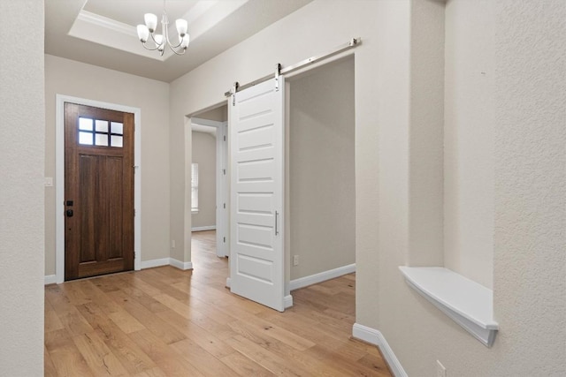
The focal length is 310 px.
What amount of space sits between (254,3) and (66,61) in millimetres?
3010

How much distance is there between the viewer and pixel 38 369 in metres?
1.21

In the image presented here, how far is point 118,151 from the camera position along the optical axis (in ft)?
15.1

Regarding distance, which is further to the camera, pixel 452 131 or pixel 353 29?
pixel 353 29

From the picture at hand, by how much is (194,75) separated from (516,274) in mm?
4590

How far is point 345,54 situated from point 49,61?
13.0ft

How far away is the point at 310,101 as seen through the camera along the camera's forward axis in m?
3.91

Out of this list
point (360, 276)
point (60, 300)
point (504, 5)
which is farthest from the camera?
point (60, 300)

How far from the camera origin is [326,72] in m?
4.07

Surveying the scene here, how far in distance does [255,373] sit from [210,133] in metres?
8.56

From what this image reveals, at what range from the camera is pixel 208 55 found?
4070 millimetres

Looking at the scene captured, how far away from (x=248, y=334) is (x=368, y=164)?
68.4 inches

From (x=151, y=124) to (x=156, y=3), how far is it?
1.99m

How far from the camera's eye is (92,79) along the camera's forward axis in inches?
175

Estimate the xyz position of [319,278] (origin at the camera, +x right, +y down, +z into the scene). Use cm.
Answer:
(48, 119, 406)

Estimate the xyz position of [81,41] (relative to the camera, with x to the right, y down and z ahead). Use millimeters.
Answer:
(-2466, -1799, 3768)

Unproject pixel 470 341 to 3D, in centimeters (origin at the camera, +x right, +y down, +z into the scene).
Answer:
(76, 62, 124)

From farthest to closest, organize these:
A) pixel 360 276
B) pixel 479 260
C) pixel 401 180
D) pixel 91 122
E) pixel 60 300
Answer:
pixel 91 122, pixel 60 300, pixel 360 276, pixel 401 180, pixel 479 260

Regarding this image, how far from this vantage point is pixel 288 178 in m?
3.18

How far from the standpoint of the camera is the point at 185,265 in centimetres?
477

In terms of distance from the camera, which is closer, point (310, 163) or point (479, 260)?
point (479, 260)

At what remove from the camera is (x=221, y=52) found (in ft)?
13.1

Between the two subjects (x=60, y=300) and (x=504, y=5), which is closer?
(x=504, y=5)
